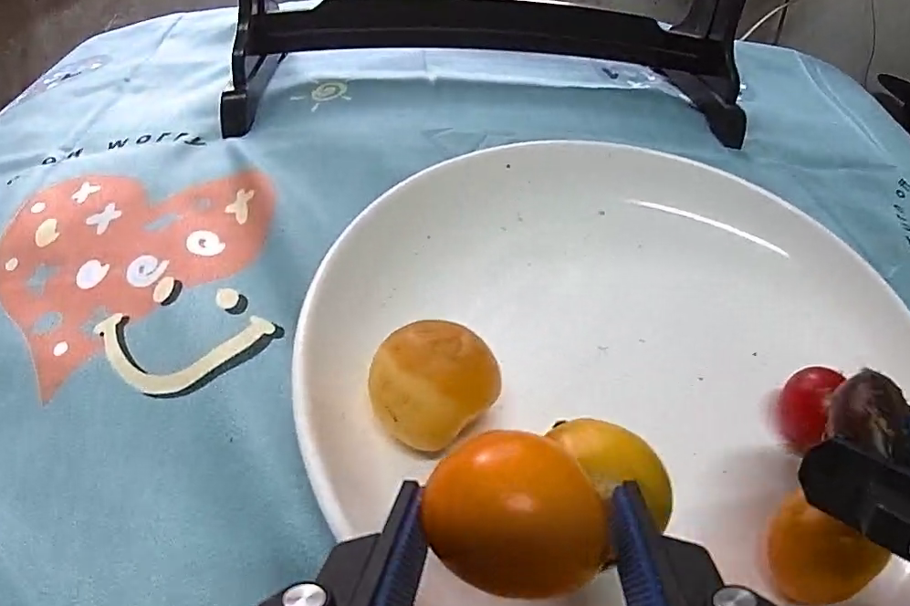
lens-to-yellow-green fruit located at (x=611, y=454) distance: 14 centimeters
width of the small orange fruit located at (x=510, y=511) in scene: 4 centimeters
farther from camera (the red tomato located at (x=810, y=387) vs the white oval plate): the white oval plate
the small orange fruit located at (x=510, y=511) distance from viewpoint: 10 centimeters
